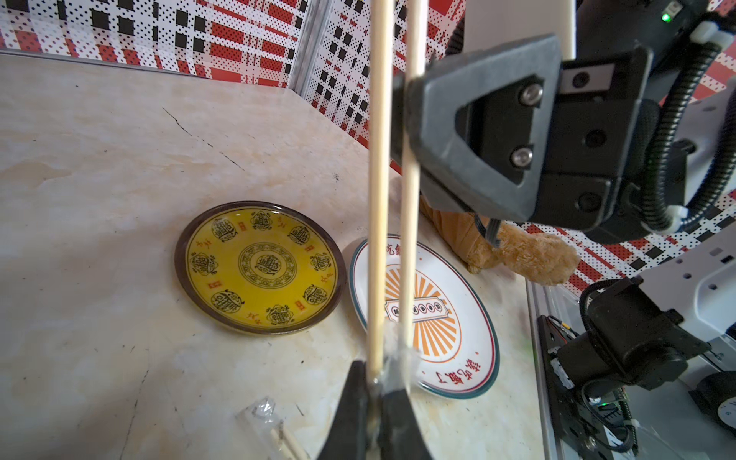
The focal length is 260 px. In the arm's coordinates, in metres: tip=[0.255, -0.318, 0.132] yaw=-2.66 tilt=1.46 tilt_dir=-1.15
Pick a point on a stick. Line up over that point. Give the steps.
Stick: at (379, 123)
Spot straight below the gripper: (372, 373)
Error right in the image ≈ -0.034 m (measured parallel to the ground, though from here the point appears right of the landing spot)
Error up in the image ≈ 0.010 m
Image right, in the arm's axes = (cos(yaw), sin(yaw)) = (cos(-2.66), sin(-2.66)) = (-0.886, -0.463)
Image up, in the arm's axes = (-sin(yaw), cos(yaw)) = (0.463, -0.886)
Move = error right × image right + error up × image up = -0.034 × (-0.886, -0.463) + 0.010 × (0.463, -0.886) = (0.035, 0.007) m
New position = tip + move = (0.255, -0.318) + (0.035, 0.007) = (0.290, -0.311) m
Distance to move = √(0.035² + 0.007²) = 0.036 m
Lined up before moving (within 0.02 m)? 0.036 ≥ 0.02, so no
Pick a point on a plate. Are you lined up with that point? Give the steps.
Plate: at (259, 262)
Spot straight below the gripper: (372, 373)
Error right in the image ≈ -0.065 m
Error up in the image ≈ 0.140 m
Image right, in the arm's axes = (cos(yaw), sin(yaw)) = (cos(-2.66), sin(-2.66)) = (-0.886, -0.463)
Image up, in the arm's axes = (-sin(yaw), cos(yaw)) = (0.463, -0.886)
Move = error right × image right + error up × image up = -0.065 × (-0.886, -0.463) + 0.140 × (0.463, -0.886) = (0.122, -0.094) m
New position = tip + move = (0.255, -0.318) + (0.122, -0.094) = (0.377, -0.412) m
Distance to move = √(0.122² + (-0.094)²) = 0.154 m
Lined up (within 0.02 m)? 0.154 ≥ 0.02, so no
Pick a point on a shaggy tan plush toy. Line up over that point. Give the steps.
Shaggy tan plush toy: at (538, 256)
Spot straight below the gripper: (372, 373)
Error right in the image ≈ 0.275 m
Error up in the image ≈ 0.231 m
Image right, in the arm's axes = (cos(yaw), sin(yaw)) = (cos(-2.66), sin(-2.66)) = (-0.886, -0.463)
Image up, in the arm's axes = (-sin(yaw), cos(yaw)) = (0.463, -0.886)
Move = error right × image right + error up × image up = 0.275 × (-0.886, -0.463) + 0.231 × (0.463, -0.886) = (-0.137, -0.332) m
New position = tip + move = (0.255, -0.318) + (-0.137, -0.332) = (0.118, -0.650) m
Distance to move = √((-0.137)² + (-0.332)²) = 0.359 m
Lined up before moving (within 0.02 m)? 0.359 ≥ 0.02, so no
